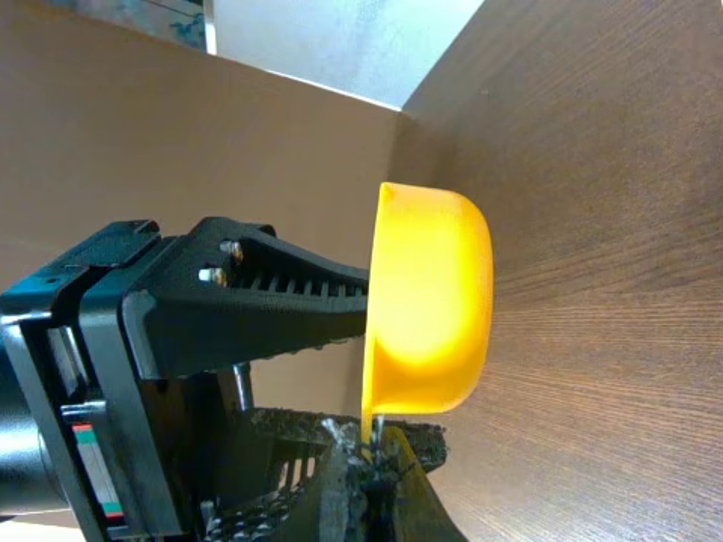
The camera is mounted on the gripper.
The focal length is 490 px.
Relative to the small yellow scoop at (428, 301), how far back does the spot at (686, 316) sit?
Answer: 15.2 centimeters
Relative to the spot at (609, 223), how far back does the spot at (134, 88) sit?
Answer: 53.7 centimeters
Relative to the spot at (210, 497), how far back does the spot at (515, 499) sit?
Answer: 19.6 centimeters
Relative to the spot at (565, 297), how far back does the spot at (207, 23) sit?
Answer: 48.5 centimeters
